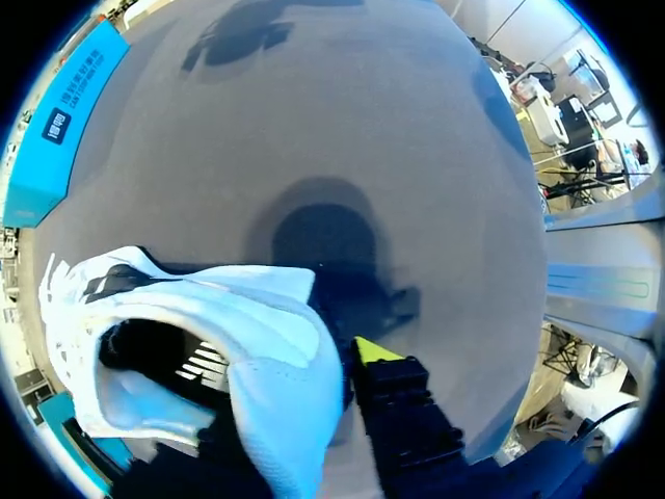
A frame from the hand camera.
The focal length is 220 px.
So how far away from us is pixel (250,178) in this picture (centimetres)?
14.5 cm.
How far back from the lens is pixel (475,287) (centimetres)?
15.3 cm.
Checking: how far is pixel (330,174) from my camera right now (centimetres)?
14.8 cm.
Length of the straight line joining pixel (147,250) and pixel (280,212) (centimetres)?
12.5 cm.
